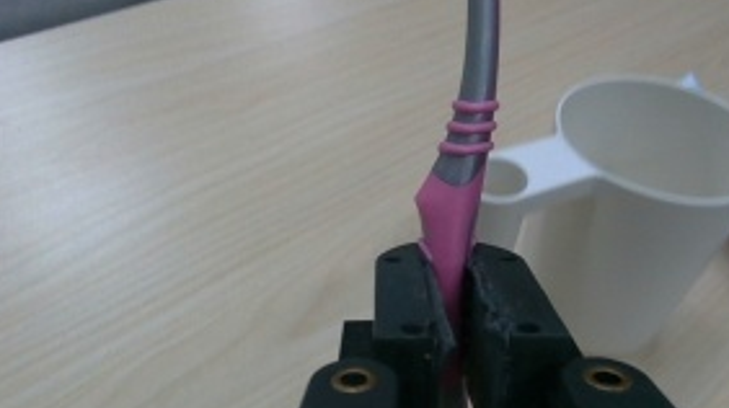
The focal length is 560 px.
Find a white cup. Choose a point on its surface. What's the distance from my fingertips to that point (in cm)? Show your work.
Where the fingertips would meet: at (448, 288), depth: about 11.4 cm
White cup: at (632, 189), depth: about 17.8 cm
Forward = object depth - fingertip depth = 17.8 - 11.4 = 6.4 cm
Right of the fingertips: about 6.4 cm
Down from the fingertips: about -2.7 cm
Straight-line distance = sqrt(forward^2 + right^2 + down^2) = sqrt(6.4^2 + 6.4^2 + (-2.7)^2) = 9.4 cm
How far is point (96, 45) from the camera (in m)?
0.414
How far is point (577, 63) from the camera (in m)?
0.419
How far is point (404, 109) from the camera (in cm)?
37.2
